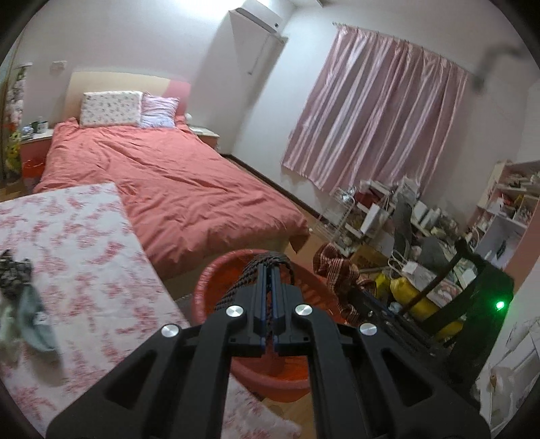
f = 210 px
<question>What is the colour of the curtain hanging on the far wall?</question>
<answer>Dusky pink or mauve</answer>
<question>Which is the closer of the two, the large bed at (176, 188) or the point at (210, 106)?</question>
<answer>large bed at (176, 188)</answer>
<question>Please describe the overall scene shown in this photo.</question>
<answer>The photo shows a bedroom with pale walls, in which a bed with a plain cover and pillows stands behind a table with a patterned covering. A curtain hangs on the far wall, and cluttered shelves and racks stand along the right side. A dark mechanical gripper extends into the view from the bottom right, near a large round basin.</answer>
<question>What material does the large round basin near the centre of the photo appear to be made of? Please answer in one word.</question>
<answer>Plastic</answer>
